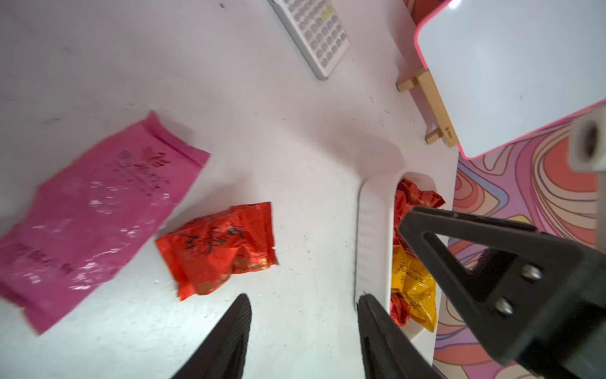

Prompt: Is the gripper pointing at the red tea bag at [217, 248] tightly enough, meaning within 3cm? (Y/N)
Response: N

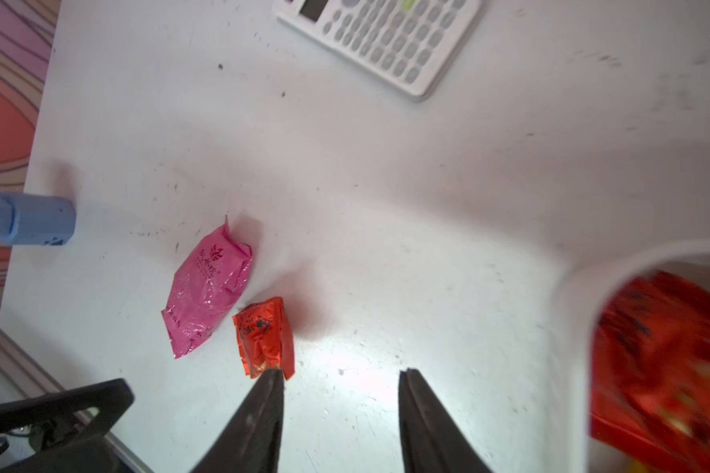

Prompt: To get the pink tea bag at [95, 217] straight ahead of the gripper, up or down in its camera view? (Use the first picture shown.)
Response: up

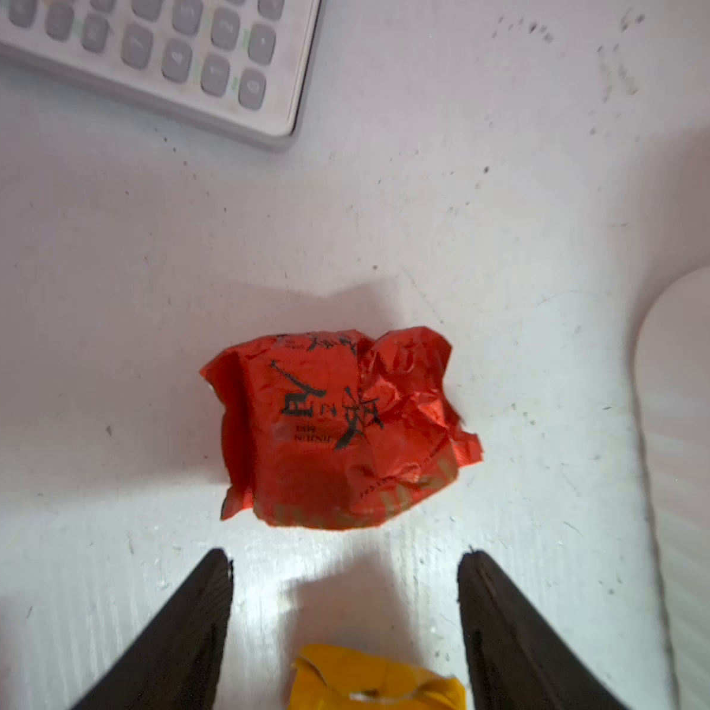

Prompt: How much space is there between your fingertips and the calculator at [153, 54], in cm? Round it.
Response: 15cm

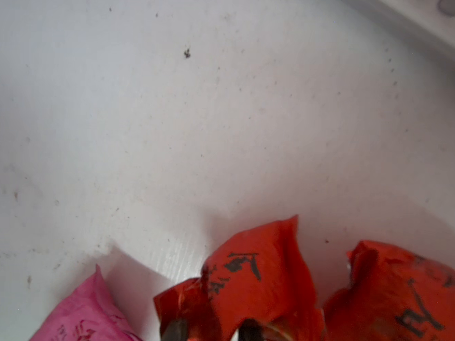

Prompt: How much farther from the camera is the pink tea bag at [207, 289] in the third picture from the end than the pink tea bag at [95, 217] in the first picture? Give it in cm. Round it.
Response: 11cm

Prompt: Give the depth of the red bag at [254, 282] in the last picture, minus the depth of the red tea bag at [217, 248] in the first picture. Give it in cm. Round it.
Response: -8cm

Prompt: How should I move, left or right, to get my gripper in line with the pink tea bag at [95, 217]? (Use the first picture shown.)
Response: left

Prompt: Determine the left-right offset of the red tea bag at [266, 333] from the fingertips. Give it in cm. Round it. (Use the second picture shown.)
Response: 6cm to the left

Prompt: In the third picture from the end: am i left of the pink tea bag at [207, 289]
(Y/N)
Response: N

